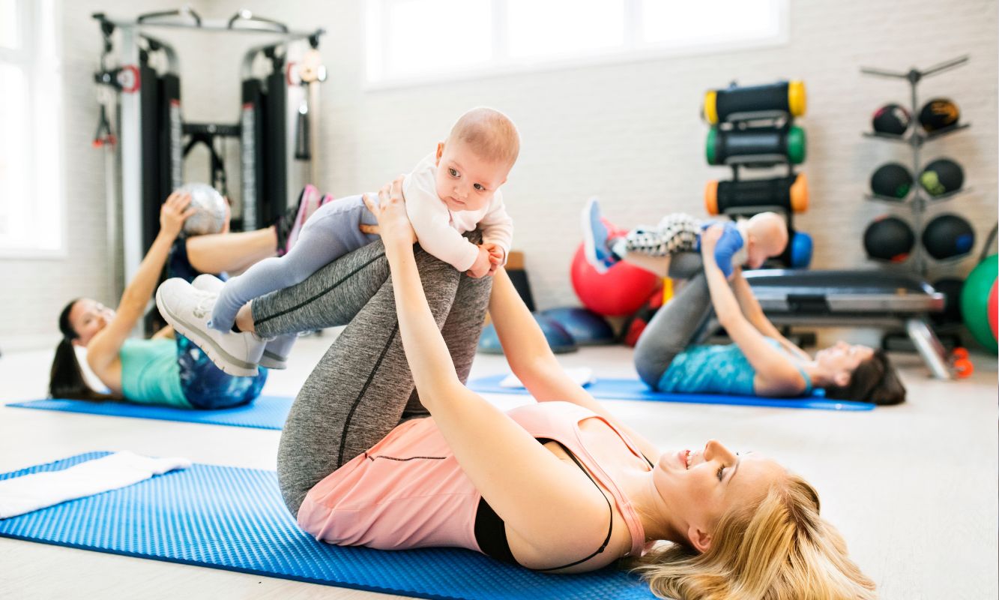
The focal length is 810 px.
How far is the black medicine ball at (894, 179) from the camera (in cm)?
573.8
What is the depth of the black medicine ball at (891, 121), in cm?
573.8
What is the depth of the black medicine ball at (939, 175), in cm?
559.0
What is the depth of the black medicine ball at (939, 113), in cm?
562.1
